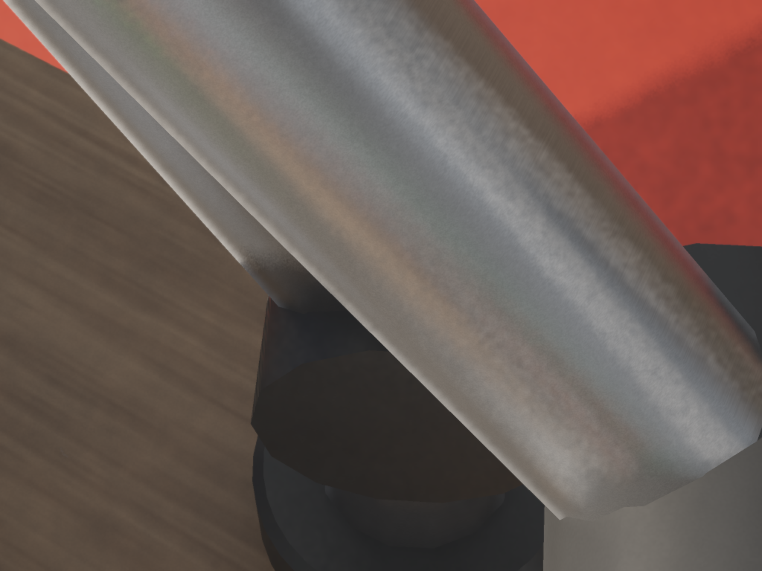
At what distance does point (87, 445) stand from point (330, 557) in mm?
115

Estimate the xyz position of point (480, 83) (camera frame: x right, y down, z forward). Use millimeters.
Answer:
(20, -40, 321)

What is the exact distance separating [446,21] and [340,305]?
11.0 cm

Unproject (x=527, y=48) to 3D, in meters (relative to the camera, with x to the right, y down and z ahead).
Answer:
(0.152, -0.246, 1.670)

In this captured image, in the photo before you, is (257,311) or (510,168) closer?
(510,168)

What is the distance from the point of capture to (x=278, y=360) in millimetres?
419

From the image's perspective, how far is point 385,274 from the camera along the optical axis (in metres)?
0.33

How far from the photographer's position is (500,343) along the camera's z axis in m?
0.34

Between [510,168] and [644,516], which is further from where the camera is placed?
[644,516]

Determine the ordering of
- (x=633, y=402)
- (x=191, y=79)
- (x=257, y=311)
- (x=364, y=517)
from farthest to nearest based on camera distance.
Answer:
(x=257, y=311) > (x=364, y=517) > (x=633, y=402) > (x=191, y=79)

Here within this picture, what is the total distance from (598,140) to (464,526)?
1.12 m

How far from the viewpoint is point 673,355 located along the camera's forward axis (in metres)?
0.35

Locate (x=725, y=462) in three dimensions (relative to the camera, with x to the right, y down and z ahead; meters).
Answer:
(0.077, 0.040, 0.361)

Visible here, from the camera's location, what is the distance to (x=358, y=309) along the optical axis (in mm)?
347

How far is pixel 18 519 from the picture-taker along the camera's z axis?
1.885 feet

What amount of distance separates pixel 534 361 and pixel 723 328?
0.05m

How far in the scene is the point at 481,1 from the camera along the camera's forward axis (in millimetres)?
1707

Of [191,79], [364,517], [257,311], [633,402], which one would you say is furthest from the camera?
[257,311]

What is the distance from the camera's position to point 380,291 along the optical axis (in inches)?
13.16

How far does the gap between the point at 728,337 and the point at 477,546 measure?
18.8 cm

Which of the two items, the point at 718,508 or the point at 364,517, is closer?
the point at 718,508

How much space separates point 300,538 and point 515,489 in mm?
74

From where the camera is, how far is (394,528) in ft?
1.70
